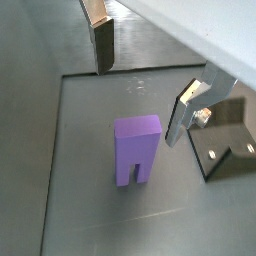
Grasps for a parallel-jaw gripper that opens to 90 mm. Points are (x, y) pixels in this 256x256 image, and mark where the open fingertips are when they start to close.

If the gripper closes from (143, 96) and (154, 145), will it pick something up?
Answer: No

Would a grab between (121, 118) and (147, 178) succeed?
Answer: Yes

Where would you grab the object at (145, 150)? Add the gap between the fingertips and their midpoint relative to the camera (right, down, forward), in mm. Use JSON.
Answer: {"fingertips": [[111, 134], [161, 155]], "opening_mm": 67, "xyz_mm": [14, 15, 203]}

